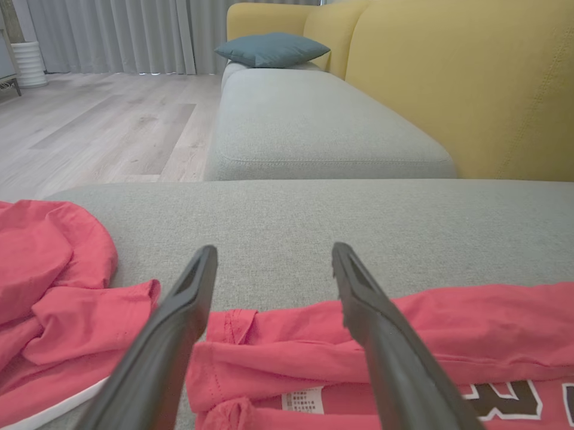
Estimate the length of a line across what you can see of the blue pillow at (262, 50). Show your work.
Actual size ~ 66.0 cm
Edge pixels: (214, 50), (330, 50)
Apparent size = 330 - 214 = 116 px
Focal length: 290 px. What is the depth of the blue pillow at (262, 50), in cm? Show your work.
Distance = focal length * actual size / apparent size = 290 * 66.0 / 116 = 165.0 cm
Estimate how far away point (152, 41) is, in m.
3.127
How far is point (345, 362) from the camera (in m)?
0.173
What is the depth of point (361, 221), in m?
0.334
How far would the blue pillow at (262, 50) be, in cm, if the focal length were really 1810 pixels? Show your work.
Distance = focal length * actual size / apparent size = 1810 * 66.0 / 116 = 1029.8 cm
